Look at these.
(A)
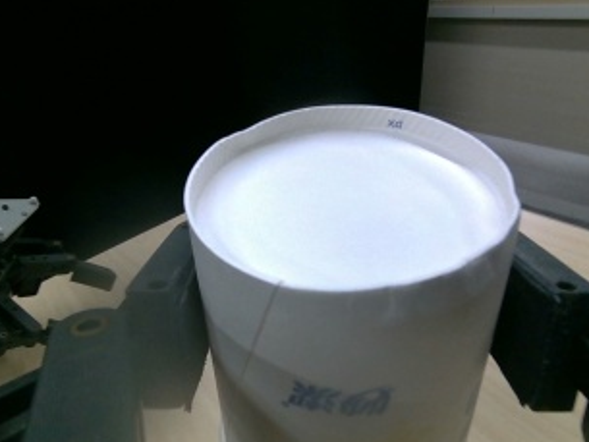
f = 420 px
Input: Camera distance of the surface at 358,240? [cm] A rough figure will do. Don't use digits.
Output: seven centimetres
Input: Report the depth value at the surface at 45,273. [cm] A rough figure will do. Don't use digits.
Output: forty centimetres
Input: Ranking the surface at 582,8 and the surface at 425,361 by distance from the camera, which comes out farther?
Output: the surface at 582,8
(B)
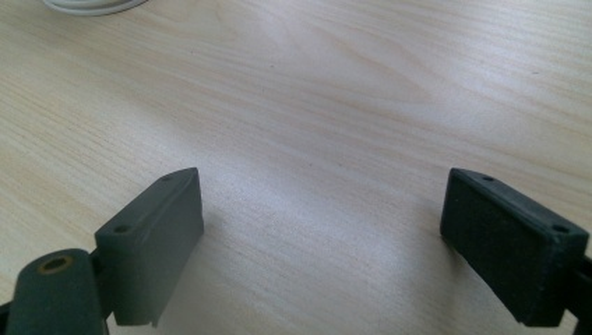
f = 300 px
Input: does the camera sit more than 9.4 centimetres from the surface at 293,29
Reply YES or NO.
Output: YES
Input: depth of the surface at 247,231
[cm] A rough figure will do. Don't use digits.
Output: ten centimetres
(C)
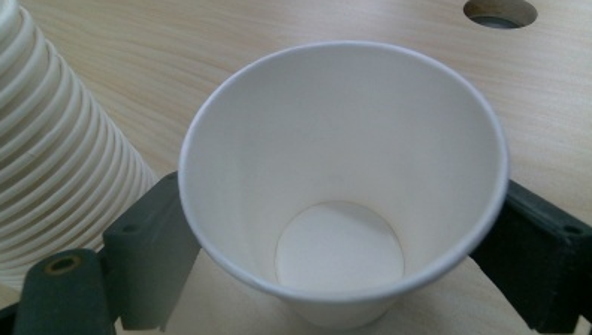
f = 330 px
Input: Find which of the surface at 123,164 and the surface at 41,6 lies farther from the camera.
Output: the surface at 41,6
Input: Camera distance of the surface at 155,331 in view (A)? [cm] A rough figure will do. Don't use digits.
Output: seven centimetres
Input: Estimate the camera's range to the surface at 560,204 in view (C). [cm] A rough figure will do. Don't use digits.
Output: fourteen centimetres
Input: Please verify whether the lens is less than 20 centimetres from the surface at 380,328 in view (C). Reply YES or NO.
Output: YES
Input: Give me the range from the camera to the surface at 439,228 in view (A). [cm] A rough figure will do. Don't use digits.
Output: seven centimetres
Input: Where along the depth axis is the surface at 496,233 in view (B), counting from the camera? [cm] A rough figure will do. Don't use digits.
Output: seven centimetres
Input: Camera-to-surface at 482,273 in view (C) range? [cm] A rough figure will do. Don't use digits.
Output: thirteen centimetres
